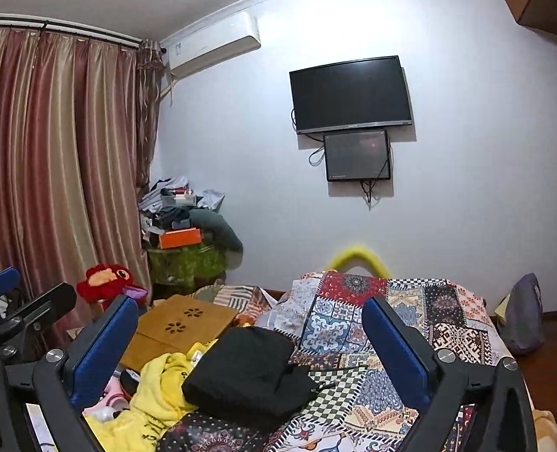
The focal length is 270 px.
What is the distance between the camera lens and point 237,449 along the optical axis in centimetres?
36.9

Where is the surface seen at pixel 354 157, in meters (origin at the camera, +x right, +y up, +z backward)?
(0.443, 0.390, -1.457)

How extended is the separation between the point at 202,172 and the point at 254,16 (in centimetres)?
133.3

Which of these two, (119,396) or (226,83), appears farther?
(226,83)

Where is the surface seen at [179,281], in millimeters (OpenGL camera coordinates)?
(-654, -377, -1672)

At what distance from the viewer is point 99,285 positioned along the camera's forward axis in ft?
3.270

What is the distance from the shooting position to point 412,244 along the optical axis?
1.473 metres

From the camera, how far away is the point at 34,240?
3.582ft

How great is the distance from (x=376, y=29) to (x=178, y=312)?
6.325 ft

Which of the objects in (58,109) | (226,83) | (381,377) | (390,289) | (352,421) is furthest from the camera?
(226,83)

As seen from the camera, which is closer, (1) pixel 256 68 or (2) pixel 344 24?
(2) pixel 344 24

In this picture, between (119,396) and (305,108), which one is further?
(305,108)

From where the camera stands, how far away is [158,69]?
6.186 ft

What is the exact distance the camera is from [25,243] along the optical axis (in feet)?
3.434

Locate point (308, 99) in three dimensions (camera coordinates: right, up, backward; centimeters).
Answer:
(20.1, 77.1, -149.9)

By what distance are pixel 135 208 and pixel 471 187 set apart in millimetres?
2243

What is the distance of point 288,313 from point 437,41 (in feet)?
5.666

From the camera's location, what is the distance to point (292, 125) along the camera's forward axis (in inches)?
64.80

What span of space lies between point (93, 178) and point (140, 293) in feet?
3.146

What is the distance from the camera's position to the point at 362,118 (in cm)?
139.2

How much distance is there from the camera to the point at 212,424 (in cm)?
41.1

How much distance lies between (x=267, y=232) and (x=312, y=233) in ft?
1.074

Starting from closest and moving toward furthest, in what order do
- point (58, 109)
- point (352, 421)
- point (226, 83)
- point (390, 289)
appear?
point (352, 421) < point (390, 289) < point (58, 109) < point (226, 83)
